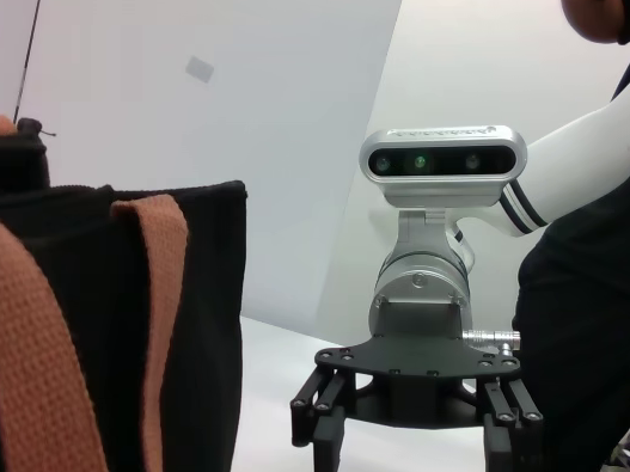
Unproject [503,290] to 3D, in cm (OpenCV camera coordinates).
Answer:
(49.9, 14.6, 194.1)

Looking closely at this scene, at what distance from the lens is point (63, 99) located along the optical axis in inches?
33.39

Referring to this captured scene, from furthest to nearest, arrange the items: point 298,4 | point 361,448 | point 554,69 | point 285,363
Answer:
point 554,69
point 298,4
point 285,363
point 361,448

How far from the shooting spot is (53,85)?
847 mm

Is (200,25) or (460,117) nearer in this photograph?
(200,25)

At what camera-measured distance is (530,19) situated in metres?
1.788

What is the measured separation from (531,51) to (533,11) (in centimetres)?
9.5

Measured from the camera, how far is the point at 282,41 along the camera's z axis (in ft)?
2.696

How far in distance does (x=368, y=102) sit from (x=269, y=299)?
0.259 metres

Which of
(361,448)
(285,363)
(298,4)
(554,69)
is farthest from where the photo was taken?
(554,69)

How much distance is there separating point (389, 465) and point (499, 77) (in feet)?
4.725

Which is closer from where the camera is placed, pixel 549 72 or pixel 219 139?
pixel 219 139

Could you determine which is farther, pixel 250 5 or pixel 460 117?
pixel 460 117

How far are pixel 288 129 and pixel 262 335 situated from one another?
0.238m

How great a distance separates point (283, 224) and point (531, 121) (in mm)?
1162

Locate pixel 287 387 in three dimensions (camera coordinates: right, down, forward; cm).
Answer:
(-2.5, 13.6, 64.9)

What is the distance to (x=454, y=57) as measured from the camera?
1.813 meters

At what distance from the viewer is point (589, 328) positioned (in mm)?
896

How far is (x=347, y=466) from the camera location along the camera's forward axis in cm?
52.8

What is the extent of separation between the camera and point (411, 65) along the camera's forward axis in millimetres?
1825

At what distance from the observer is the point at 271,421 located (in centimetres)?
57.0

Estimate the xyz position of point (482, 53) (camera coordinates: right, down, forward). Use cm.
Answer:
(41.0, -44.9, 180.7)

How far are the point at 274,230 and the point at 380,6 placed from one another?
0.278 meters
